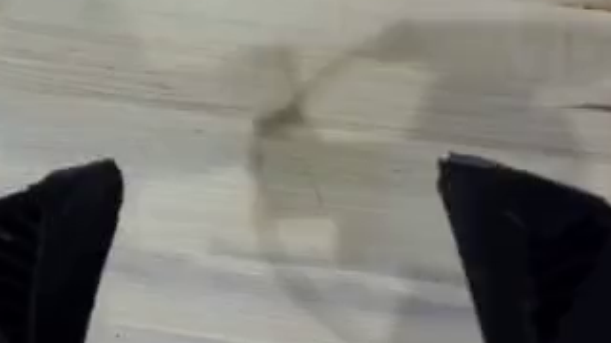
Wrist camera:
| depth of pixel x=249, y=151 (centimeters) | 44 |
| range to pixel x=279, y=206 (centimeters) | 45 |
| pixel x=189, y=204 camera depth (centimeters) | 45 |
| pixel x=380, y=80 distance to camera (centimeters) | 44 |
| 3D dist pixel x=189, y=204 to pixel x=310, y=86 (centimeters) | 11 |
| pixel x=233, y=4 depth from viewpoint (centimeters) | 43 |
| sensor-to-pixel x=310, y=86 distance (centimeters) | 44 |
